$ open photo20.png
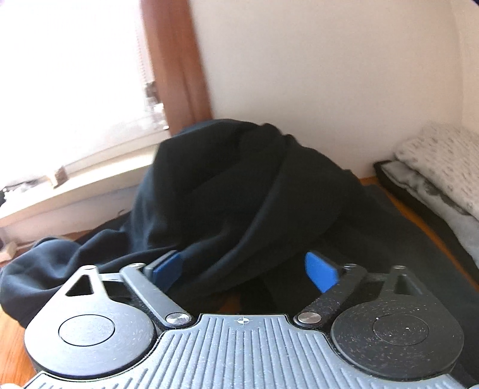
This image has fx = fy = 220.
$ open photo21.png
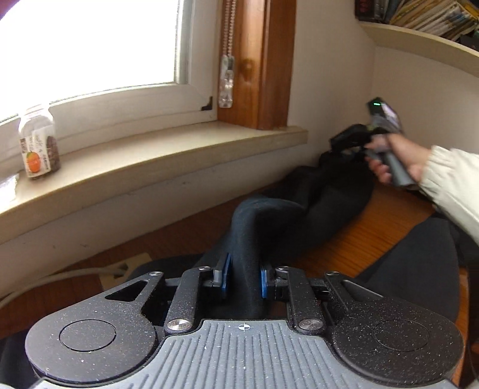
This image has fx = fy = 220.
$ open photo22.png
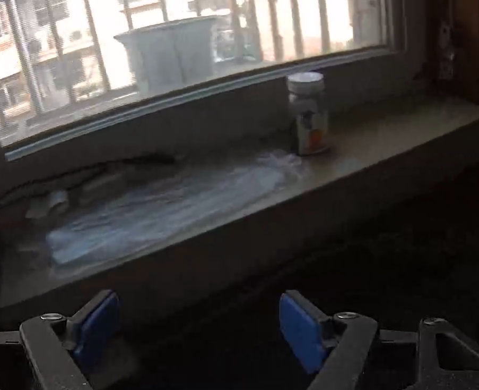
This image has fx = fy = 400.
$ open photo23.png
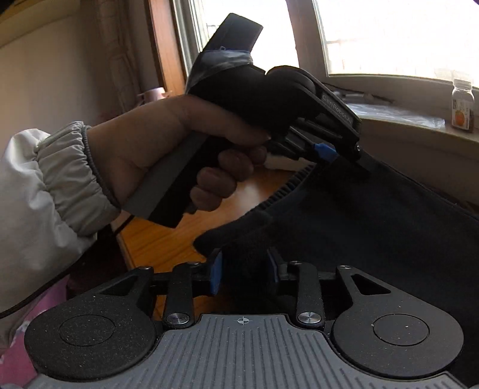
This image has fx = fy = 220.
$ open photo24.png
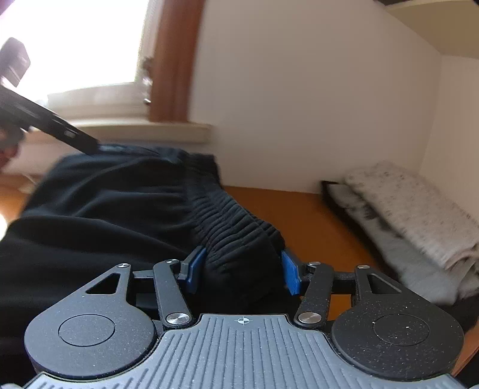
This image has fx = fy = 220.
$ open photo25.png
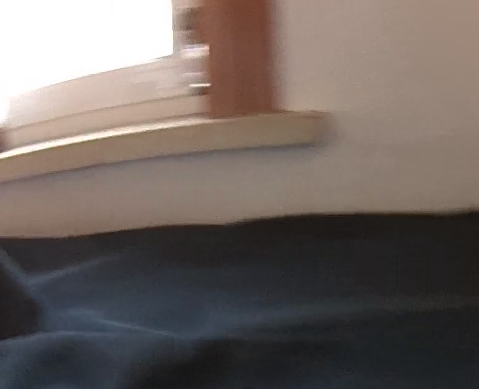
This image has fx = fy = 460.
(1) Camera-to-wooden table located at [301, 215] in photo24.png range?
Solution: About 0.401 m.
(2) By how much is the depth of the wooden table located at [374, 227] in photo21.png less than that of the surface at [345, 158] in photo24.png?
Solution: 0.121 m.
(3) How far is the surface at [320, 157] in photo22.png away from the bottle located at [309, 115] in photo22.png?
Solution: About 0.048 m.
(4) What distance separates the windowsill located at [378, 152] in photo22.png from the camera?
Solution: About 0.426 m.
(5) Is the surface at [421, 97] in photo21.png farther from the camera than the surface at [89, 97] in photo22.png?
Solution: Yes.
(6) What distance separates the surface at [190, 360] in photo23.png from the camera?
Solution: About 0.042 m.
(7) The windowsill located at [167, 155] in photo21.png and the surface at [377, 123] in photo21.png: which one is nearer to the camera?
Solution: The windowsill located at [167, 155] in photo21.png.
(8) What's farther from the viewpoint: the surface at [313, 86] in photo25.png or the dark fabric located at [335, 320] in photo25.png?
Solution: The surface at [313, 86] in photo25.png.
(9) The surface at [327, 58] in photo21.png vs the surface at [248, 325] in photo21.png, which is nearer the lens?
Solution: The surface at [248, 325] in photo21.png.
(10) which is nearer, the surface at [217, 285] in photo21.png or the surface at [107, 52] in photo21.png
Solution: The surface at [217, 285] in photo21.png.
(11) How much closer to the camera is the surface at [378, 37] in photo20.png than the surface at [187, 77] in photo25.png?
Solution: 0.335 m.
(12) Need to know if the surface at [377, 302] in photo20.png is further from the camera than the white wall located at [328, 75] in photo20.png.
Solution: No.
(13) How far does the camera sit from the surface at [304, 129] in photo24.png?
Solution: About 0.424 m.
